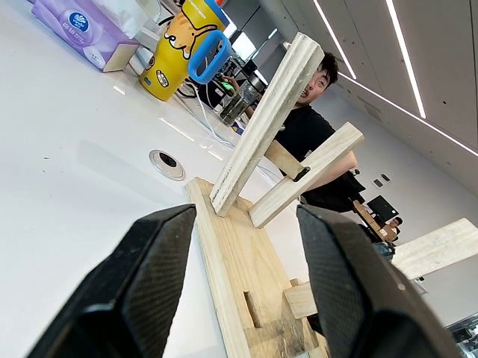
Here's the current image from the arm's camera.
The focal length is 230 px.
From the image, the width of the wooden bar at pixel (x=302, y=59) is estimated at 1.2 inches.
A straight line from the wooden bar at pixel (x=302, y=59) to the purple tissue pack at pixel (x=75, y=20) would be 13.8 inches long.
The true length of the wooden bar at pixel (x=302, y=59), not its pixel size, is 8.1 inches.
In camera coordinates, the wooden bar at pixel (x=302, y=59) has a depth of 8.8 inches.
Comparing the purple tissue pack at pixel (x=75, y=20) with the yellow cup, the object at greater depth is the yellow cup.
